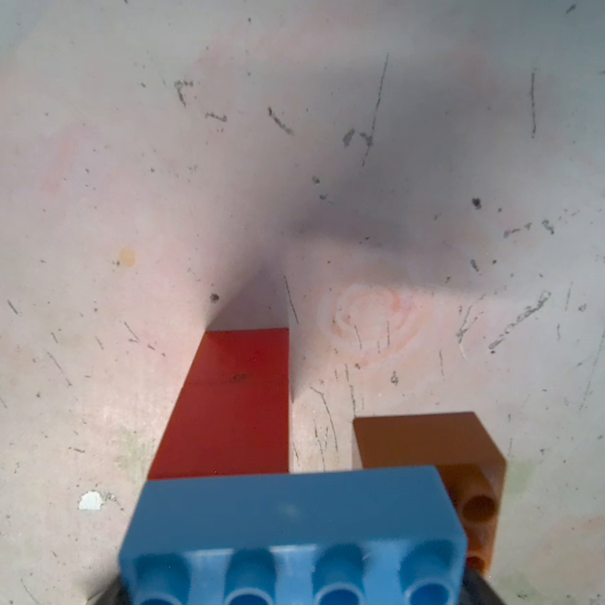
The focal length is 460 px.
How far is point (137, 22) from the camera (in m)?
0.139
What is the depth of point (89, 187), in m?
0.156
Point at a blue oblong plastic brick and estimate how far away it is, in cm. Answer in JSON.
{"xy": [353, 538], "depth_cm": 7.7}
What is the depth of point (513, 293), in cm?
16.8
